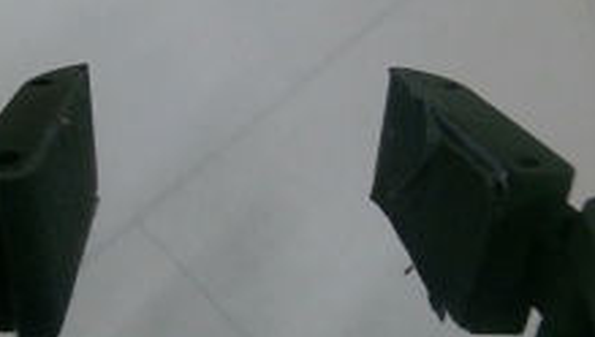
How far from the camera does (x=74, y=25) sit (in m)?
0.19

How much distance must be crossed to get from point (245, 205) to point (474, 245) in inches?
3.75

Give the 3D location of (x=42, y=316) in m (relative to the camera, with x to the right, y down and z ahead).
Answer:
(-0.038, 0.022, 0.082)

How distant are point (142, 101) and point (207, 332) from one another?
76mm

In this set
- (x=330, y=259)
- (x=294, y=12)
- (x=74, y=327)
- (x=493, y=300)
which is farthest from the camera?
(x=294, y=12)

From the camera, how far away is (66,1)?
19.7 cm

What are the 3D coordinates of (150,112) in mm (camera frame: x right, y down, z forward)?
(-47, -18, 184)

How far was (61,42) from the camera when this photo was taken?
0.19 m

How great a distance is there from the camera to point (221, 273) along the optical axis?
165mm

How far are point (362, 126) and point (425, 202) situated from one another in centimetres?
9.3

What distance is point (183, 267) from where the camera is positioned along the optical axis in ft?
0.54

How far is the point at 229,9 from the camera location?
20.8 cm

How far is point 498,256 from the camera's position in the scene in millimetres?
89

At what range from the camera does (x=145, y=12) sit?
0.660 feet

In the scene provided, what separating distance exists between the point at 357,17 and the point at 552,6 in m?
0.07

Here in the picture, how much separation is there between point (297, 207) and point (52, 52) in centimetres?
9.5

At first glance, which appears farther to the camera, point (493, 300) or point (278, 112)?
point (278, 112)

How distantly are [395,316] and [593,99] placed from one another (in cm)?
10.8

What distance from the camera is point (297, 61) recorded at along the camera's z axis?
0.20m

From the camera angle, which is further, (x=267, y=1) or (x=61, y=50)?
(x=267, y=1)

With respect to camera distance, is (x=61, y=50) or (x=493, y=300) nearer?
(x=493, y=300)

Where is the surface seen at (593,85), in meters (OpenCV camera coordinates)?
(0.100, -0.028, 0.221)

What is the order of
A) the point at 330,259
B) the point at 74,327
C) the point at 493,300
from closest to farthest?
the point at 493,300 < the point at 74,327 < the point at 330,259
